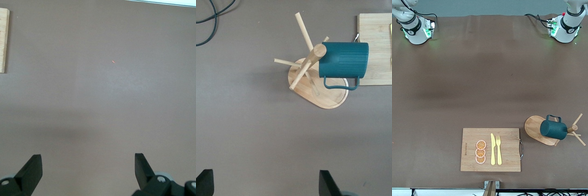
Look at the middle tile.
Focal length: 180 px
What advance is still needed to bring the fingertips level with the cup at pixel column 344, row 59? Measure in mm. 211
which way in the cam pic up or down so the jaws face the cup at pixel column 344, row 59 up
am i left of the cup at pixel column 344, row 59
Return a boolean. True
